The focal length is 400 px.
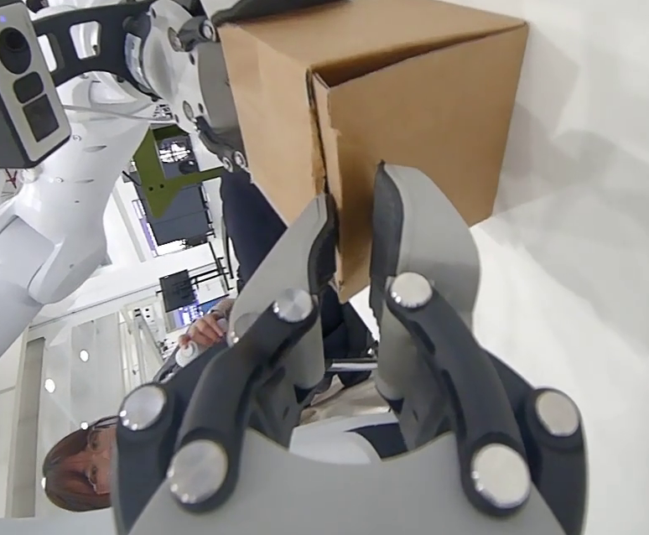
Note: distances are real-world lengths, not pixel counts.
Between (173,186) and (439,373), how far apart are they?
98.9 cm

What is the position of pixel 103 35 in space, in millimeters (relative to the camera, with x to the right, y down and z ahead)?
(-131, -134, 221)

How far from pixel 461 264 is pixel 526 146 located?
2.92 inches

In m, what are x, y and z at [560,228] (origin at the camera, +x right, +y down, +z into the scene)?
(0.084, -0.013, 0.135)

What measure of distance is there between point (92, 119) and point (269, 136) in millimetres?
254

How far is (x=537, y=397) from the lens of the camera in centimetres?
7.0

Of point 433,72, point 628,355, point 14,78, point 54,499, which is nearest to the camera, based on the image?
point 433,72

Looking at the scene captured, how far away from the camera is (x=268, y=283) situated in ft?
0.322

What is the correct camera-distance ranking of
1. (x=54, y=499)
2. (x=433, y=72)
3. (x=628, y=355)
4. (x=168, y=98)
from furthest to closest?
(x=54, y=499) > (x=168, y=98) > (x=628, y=355) > (x=433, y=72)

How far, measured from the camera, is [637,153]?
9.7 centimetres

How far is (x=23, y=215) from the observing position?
43.3 cm

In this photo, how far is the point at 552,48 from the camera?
10.6 centimetres

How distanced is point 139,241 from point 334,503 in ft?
22.578

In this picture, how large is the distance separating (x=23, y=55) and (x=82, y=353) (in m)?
7.290

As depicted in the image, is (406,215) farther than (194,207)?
No

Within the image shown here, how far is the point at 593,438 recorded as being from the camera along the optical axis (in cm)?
16.5

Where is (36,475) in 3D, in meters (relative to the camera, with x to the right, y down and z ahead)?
(-3.117, 2.234, 4.815)

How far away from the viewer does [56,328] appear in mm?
6482

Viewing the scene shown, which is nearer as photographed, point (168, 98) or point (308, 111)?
point (308, 111)

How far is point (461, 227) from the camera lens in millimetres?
93

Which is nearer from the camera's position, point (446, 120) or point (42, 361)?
point (446, 120)

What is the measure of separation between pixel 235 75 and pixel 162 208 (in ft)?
2.928

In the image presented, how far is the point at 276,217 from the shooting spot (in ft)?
2.468
